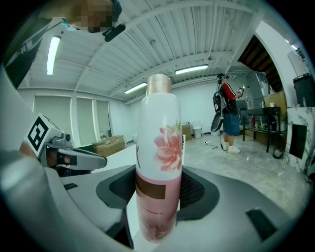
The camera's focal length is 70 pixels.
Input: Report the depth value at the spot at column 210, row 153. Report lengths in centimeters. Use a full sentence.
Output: Along the camera's viewing axis, the spot at column 210, row 153 is 148.7 cm out.
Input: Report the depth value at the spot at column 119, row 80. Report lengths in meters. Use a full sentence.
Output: The spot at column 119, row 80 has a depth from the camera of 2.437 m.
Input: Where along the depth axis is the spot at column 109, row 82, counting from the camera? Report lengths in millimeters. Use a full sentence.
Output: The spot at column 109, row 82 appears at a camera distance of 2516 mm.
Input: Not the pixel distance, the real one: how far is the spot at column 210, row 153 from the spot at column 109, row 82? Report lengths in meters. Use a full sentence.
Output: distance from the spot at column 210, row 153 to the spot at column 109, row 82 is roughly 4.213 m
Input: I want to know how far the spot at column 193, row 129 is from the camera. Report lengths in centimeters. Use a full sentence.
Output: The range from the camera to the spot at column 193, row 129 is 301.8 cm.
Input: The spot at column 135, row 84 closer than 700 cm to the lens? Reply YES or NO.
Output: YES
